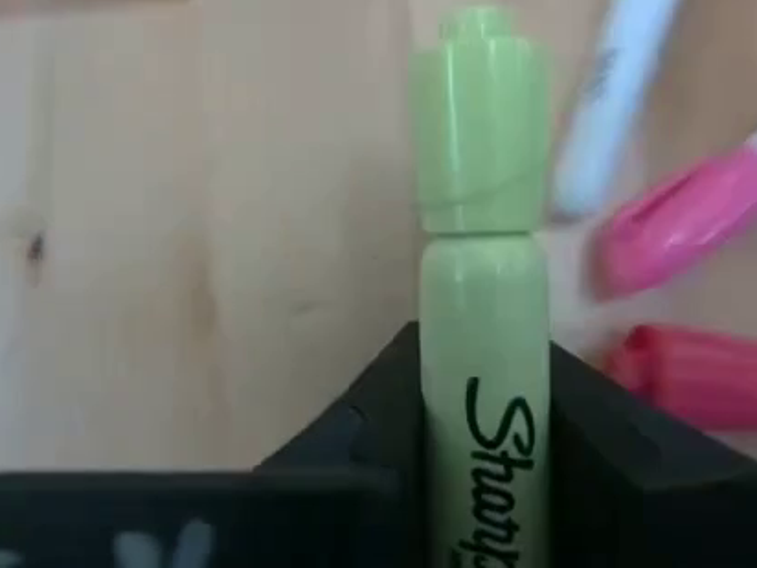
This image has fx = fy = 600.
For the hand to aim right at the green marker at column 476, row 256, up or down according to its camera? Up.
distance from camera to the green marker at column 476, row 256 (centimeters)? About 7.4 cm.
